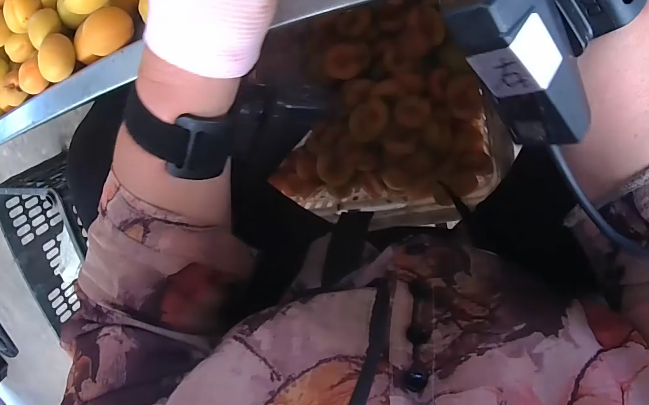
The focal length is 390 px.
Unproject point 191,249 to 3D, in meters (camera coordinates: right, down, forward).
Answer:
(-0.078, 0.030, 0.217)

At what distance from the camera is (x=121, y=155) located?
0.184 m

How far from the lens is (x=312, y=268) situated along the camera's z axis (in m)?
0.326

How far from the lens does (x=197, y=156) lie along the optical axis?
0.179 metres

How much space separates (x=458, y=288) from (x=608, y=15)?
173 millimetres

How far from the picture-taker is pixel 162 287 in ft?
0.707

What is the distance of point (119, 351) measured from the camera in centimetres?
19.6

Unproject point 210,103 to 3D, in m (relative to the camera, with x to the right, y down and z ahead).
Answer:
(-0.053, -0.044, 0.167)

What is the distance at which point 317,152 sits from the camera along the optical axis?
18.78 inches

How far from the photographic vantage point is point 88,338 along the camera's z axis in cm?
20.4

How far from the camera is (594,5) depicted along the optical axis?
9.4cm

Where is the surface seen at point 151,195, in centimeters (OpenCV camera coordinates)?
(-9.1, -0.1, 18.9)

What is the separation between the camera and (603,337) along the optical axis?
0.155m
